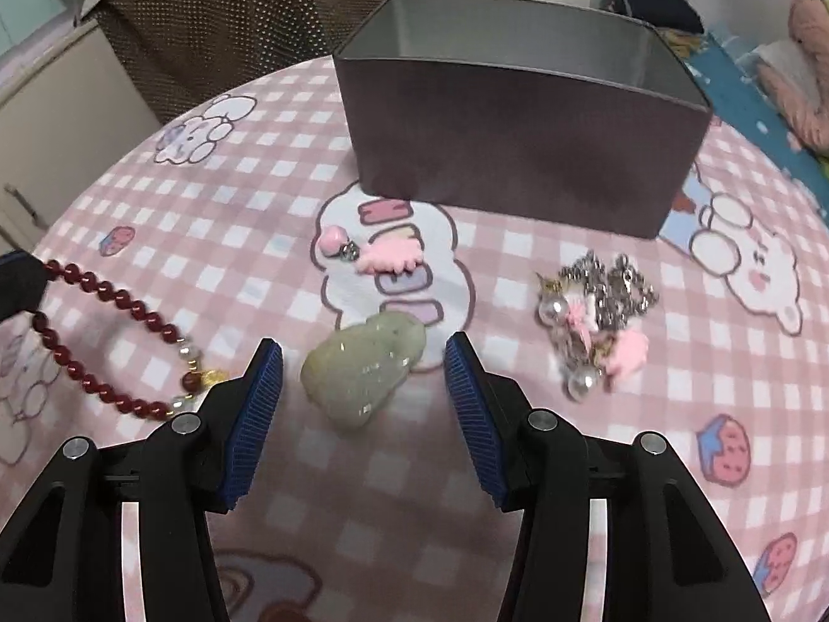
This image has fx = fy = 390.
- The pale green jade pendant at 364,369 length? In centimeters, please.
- 4.5 centimeters
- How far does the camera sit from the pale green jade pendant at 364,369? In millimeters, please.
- 123 millimeters
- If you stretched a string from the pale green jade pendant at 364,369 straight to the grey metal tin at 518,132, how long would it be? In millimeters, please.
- 98 millimeters
